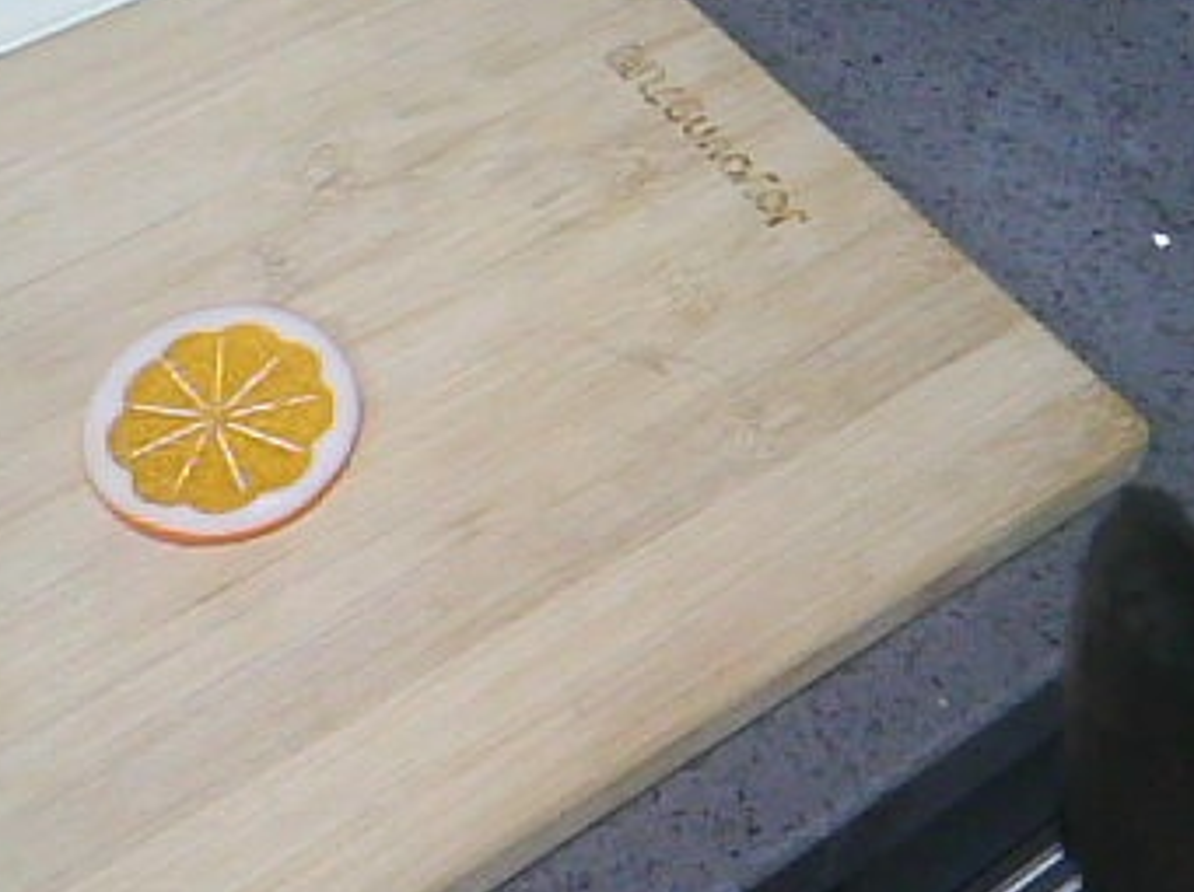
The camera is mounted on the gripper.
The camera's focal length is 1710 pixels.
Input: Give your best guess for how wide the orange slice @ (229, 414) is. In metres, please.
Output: 0.056 m
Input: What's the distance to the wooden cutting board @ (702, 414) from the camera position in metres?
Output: 0.354 m
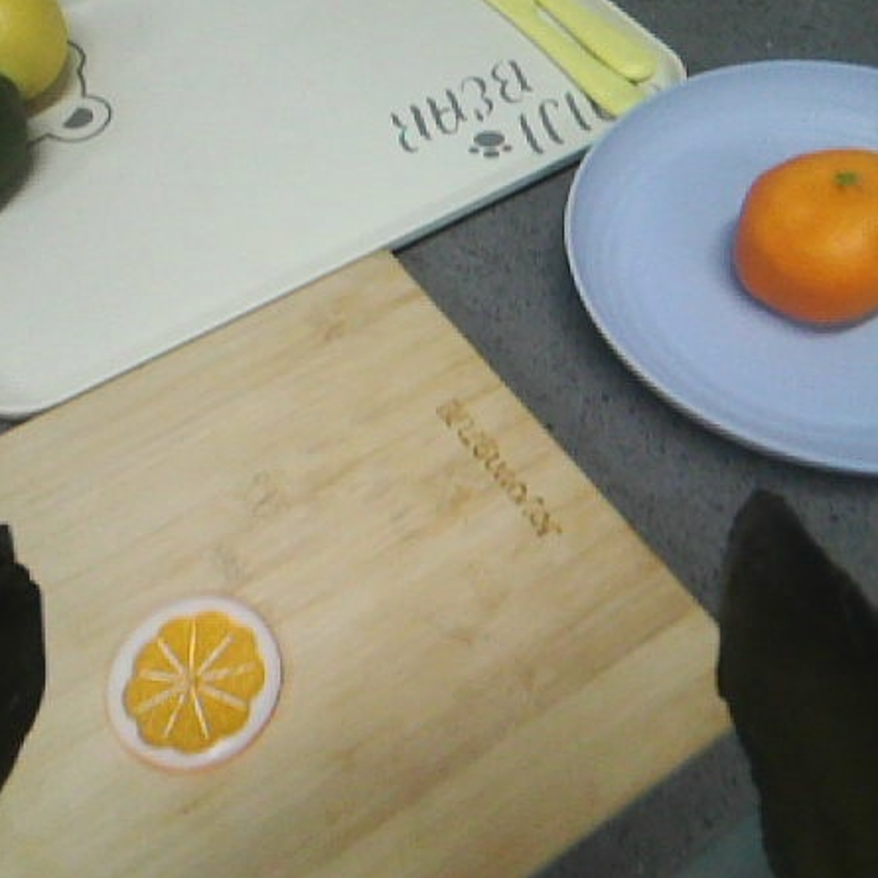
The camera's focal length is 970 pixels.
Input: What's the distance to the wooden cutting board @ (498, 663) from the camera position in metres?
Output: 0.325 m
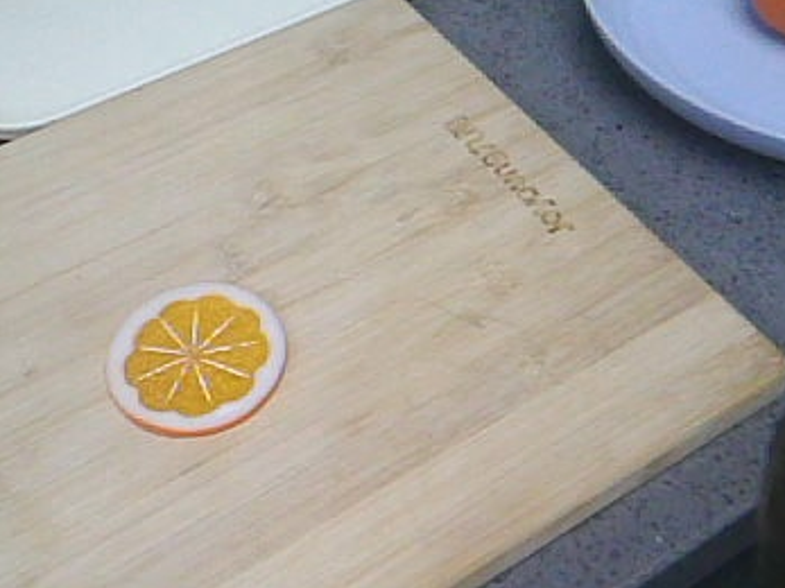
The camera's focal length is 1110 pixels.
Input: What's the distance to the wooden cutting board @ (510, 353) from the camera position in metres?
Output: 0.357 m
